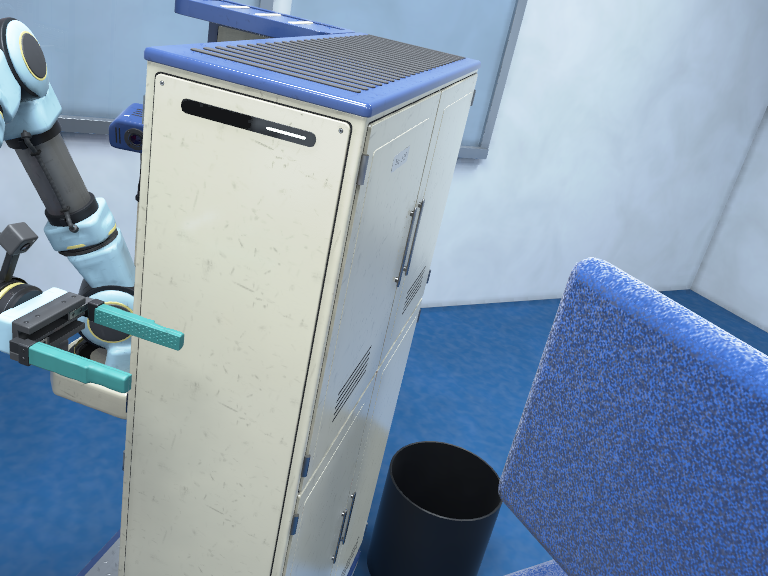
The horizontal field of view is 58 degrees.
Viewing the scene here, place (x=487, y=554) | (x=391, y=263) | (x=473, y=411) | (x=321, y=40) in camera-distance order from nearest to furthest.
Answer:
(x=391, y=263), (x=321, y=40), (x=487, y=554), (x=473, y=411)

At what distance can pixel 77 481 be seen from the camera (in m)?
2.131

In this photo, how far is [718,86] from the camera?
4.076 m

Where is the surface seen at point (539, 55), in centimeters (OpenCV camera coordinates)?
(75.0, -112.1, 335.5)

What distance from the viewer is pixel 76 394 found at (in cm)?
112.8

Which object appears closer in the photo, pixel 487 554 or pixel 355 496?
pixel 355 496

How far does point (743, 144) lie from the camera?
444.4 cm

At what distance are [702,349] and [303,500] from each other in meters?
0.554

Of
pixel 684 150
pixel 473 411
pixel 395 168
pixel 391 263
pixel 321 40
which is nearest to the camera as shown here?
pixel 395 168

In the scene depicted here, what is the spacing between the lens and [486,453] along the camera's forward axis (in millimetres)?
2680

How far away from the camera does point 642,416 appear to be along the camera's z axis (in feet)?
3.099

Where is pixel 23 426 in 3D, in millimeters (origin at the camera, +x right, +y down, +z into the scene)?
(-1192, 458, 2302)

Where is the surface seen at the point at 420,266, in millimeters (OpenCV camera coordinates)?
(72, -42, 1373)

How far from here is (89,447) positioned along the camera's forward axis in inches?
89.57

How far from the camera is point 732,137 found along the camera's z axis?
435.7cm

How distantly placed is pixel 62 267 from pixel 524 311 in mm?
2423

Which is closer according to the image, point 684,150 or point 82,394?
point 82,394

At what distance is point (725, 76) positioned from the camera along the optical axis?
4.066 metres

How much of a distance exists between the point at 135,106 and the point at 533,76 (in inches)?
100.67

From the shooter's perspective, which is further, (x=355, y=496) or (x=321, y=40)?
(x=355, y=496)

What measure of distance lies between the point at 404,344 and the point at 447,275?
2.261 metres

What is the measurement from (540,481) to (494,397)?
6.442 feet

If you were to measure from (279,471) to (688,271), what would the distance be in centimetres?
451.3
